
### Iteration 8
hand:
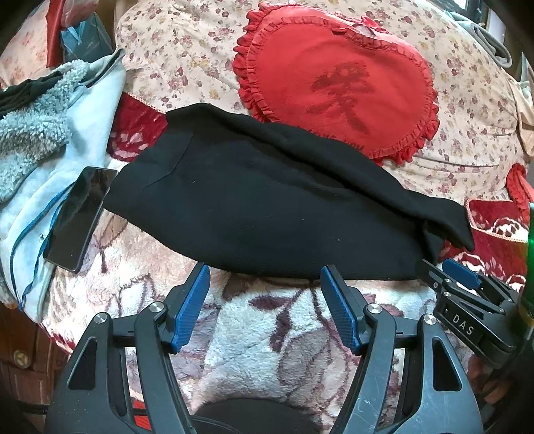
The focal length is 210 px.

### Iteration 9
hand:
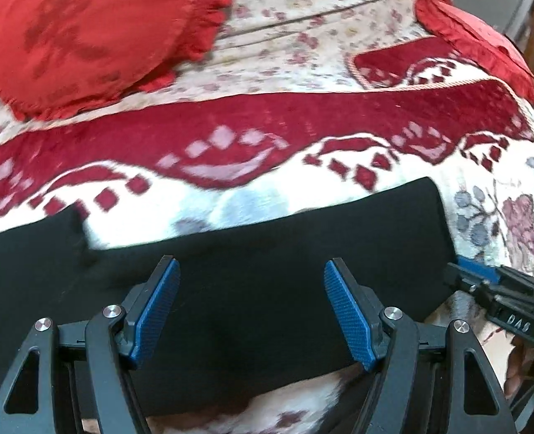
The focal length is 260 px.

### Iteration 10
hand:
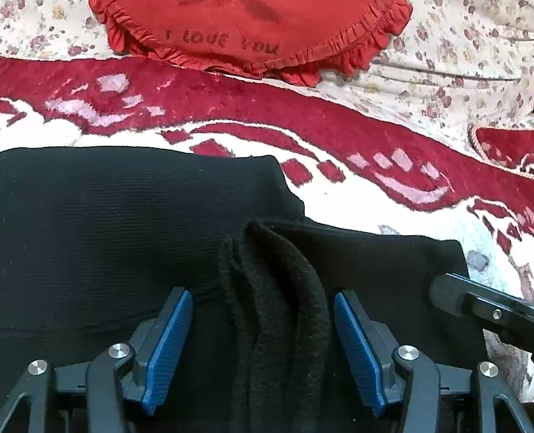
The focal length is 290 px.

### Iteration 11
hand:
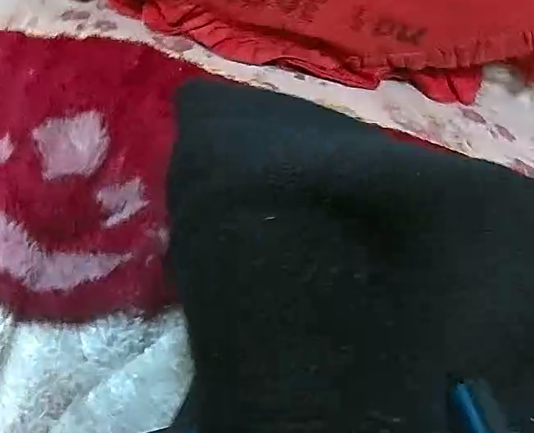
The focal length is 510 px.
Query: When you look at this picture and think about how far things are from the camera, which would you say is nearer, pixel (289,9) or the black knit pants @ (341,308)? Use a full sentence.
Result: Depth-wise, of pixel (289,9) and the black knit pants @ (341,308), the nearer is the black knit pants @ (341,308).
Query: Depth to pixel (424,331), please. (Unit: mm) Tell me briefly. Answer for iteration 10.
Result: The camera is separated from pixel (424,331) by 132 millimeters.
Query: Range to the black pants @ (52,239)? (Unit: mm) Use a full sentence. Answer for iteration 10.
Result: As far as I can tell, the black pants @ (52,239) are 103 millimeters from the camera.
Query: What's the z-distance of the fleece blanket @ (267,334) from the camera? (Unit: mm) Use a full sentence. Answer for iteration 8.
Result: The range from the camera to the fleece blanket @ (267,334) is 154 millimeters.
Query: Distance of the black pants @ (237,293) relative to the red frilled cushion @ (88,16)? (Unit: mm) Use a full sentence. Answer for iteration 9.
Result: distance from the red frilled cushion @ (88,16) to the black pants @ (237,293) is roughly 342 millimeters
